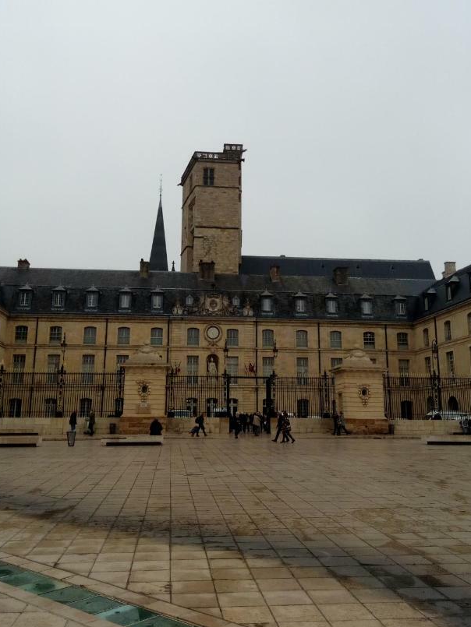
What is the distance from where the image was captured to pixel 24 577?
5145 mm

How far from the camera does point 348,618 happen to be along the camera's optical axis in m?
4.31

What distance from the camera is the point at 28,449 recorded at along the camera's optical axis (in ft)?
62.4

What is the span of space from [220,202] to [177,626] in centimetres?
5743

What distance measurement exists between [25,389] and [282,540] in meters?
40.7

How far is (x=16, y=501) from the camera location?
8.91m

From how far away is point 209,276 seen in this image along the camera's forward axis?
50.6 metres

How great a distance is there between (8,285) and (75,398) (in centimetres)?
1601

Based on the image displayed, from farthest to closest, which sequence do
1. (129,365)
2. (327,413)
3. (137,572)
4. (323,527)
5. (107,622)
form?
(327,413)
(129,365)
(323,527)
(137,572)
(107,622)

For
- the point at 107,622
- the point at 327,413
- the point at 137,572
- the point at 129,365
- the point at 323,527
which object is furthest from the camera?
the point at 327,413

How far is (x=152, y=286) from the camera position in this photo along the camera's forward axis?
49.6 m

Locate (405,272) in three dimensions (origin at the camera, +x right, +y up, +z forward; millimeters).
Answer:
(17881, 4284, 61086)

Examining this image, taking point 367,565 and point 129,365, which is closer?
point 367,565

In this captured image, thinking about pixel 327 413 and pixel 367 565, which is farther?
pixel 327 413

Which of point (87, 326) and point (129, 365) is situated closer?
point (129, 365)

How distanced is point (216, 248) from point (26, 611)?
54.6m

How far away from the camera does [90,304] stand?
156 ft

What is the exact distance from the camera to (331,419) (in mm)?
27074

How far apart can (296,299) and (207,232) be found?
14.0 m

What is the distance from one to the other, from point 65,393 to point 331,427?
20.6m

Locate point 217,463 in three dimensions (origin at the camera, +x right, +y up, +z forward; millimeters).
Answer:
(-431, -3698, 14397)

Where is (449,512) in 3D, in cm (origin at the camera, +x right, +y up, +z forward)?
(297, -277, 812)

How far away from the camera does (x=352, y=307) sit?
5025 centimetres
